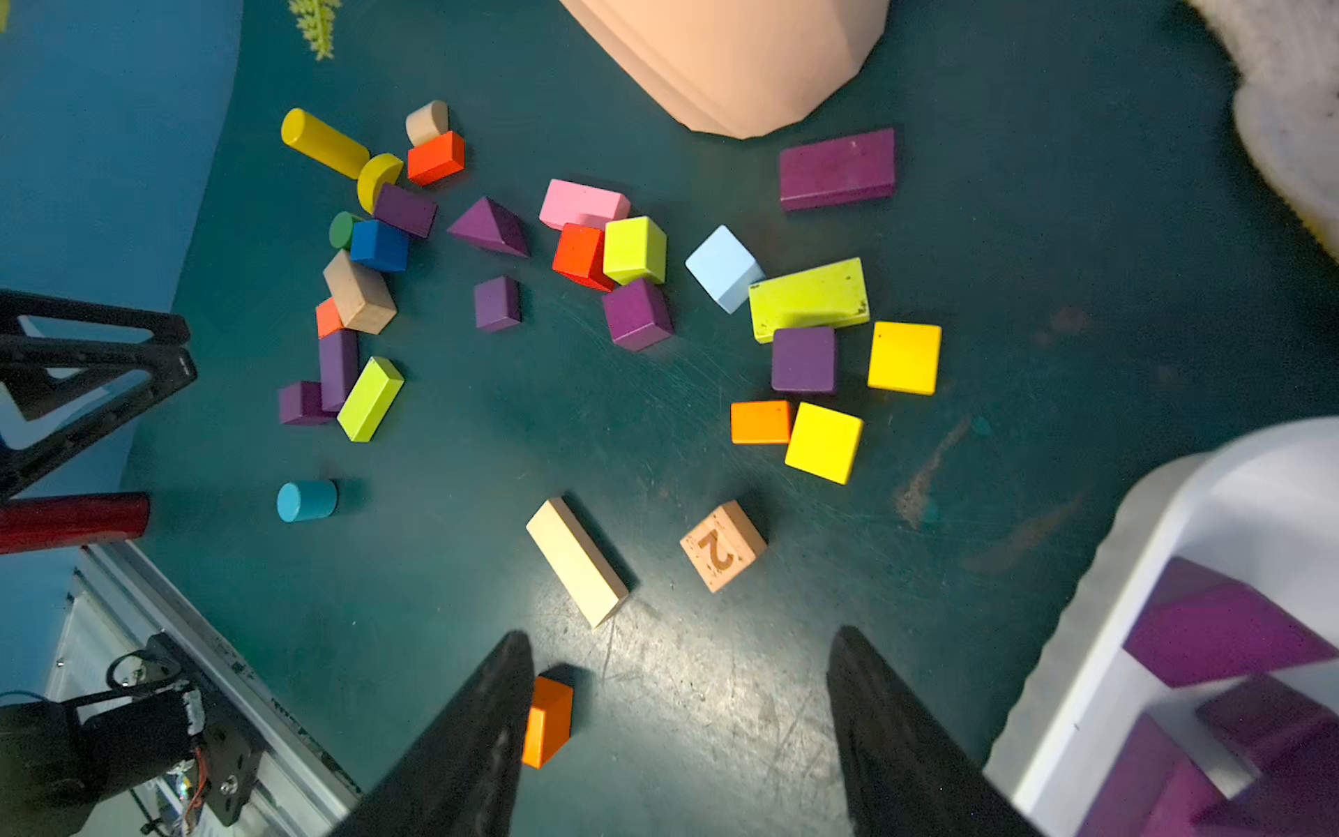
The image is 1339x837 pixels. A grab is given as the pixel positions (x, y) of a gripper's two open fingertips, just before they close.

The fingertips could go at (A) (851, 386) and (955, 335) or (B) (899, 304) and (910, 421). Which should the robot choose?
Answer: B

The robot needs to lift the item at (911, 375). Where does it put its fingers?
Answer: [[900, 418], [902, 306]]

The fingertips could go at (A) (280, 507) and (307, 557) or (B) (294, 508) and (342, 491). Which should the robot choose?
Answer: B

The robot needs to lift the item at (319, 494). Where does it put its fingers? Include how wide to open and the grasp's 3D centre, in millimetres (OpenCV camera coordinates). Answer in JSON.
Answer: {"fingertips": [[315, 532], [319, 467]], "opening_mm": 51, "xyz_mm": [-304, 84, 404]}

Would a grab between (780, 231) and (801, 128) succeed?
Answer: No

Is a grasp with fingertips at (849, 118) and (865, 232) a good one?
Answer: No

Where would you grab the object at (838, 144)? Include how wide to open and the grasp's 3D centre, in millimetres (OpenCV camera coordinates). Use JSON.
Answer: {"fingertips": [[771, 209], [912, 179]], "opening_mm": 75, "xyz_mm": [94, -104, 262]}

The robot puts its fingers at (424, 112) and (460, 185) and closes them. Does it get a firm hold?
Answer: Yes

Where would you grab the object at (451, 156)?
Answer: [[439, 99], [446, 190]]

